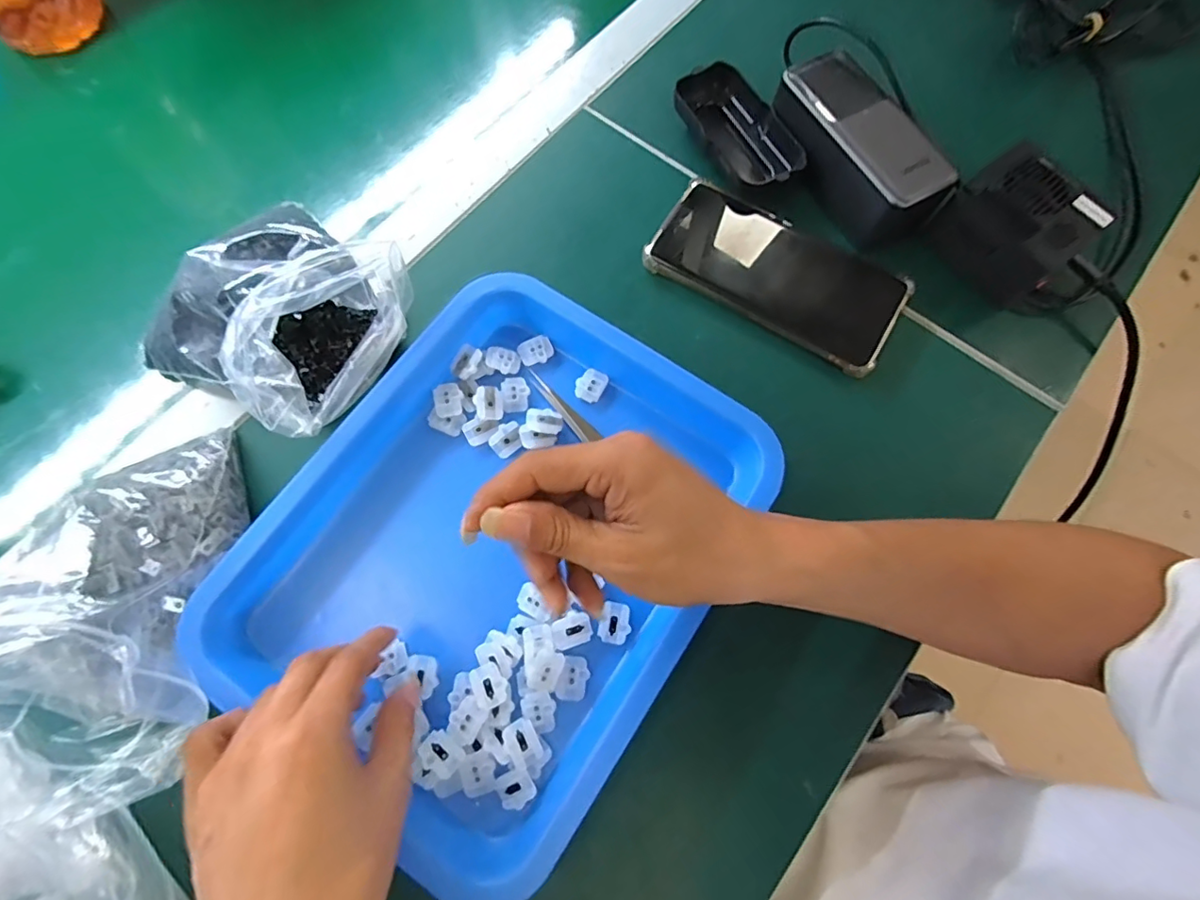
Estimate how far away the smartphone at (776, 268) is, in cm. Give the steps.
Edge pixels: (662, 223), (888, 337)
Real span across the view ≈ 17.4 cm
Apparent span = sqrt((888 - 662)^2 + (337 - 223)^2) = 253 px
Focal length ≈ 540 px
Distance = focal length * real span / apparent span = 540 * 17.4 / 253 = 37.1 cm
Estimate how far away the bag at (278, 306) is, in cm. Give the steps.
Edge pixels: (182, 259), (386, 365)
Real span across the view ≈ 13.9 cm
Apparent span = sqrt((386 - 182)^2 + (365 - 259)^2) = 230 px
Distance = focal length * real span / apparent span = 540 * 13.9 / 230 = 32.6 cm
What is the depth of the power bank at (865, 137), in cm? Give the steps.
Edge pixels: (784, 69), (921, 226)
Real span across the view ≈ 14.4 cm
Apparent span = sqrt((921 - 784)^2 + (226 - 69)^2) = 208 px
Distance = focal length * real span / apparent span = 540 * 14.4 / 208 = 37.4 cm
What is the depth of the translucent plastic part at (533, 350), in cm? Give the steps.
Edge pixels: (520, 359), (552, 344)
Real span across the view ≈ 2.3 cm
Apparent span = sqrt((552 - 520)^2 + (359 - 344)^2) = 35 px
Distance = focal length * real span / apparent span = 540 * 2.3 / 35 = 35.5 cm
